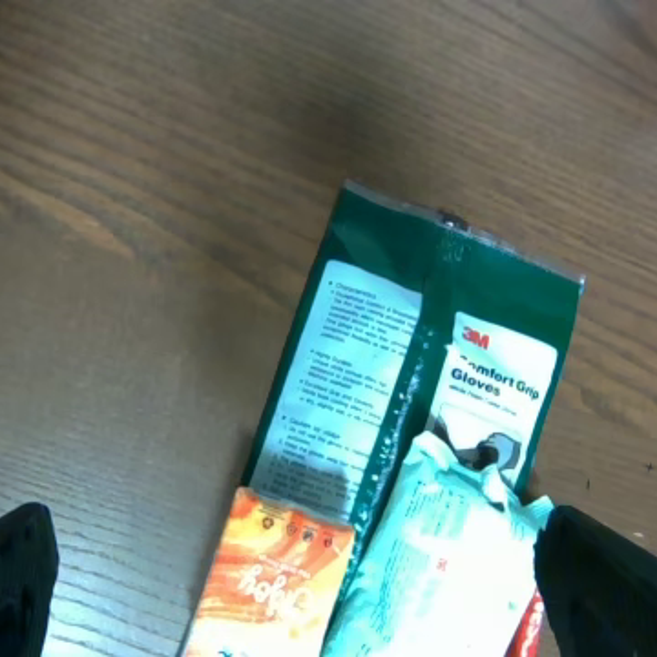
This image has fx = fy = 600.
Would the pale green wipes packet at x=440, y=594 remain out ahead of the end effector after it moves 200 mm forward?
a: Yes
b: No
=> b
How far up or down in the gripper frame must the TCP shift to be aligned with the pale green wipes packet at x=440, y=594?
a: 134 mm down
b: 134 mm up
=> a
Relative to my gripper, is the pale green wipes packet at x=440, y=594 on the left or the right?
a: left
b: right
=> b
